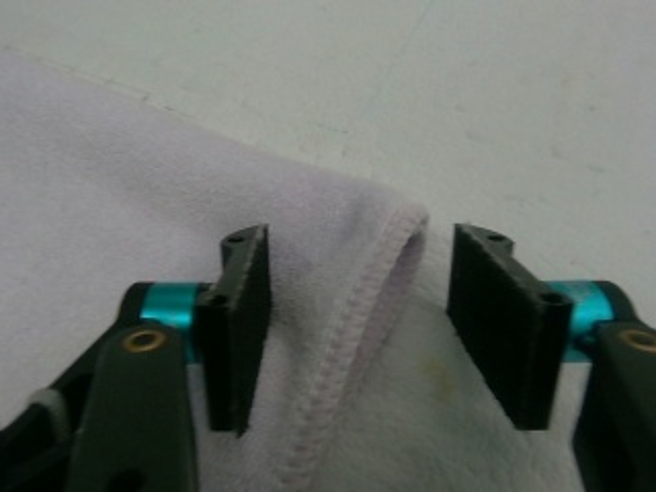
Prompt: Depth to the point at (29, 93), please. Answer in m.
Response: The point at (29, 93) sits about 0.143 m away.

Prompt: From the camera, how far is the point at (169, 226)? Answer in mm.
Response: It's roughly 116 mm from the lens.

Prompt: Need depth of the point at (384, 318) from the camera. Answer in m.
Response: It's roughly 0.096 m from the lens.

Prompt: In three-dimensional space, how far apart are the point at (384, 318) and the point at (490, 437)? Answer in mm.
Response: Approximately 33 mm.

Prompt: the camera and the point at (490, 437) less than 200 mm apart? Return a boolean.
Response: true

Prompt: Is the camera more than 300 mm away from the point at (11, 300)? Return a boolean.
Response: false

